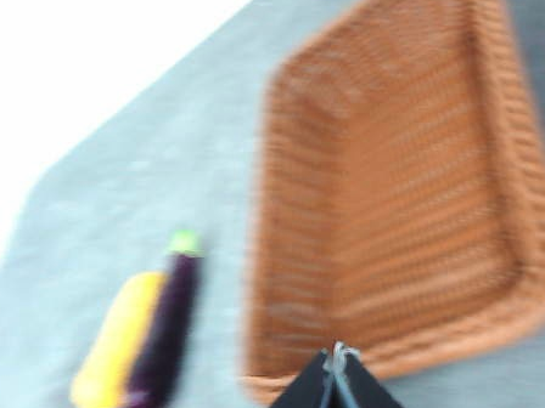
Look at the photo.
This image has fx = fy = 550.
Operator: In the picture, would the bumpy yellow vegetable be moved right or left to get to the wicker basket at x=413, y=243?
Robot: right
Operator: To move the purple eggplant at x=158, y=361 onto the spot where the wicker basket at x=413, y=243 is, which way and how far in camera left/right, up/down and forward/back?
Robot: 8 inches right; 4 inches up; 4 inches back
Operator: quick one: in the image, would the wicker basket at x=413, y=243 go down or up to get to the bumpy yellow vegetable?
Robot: down
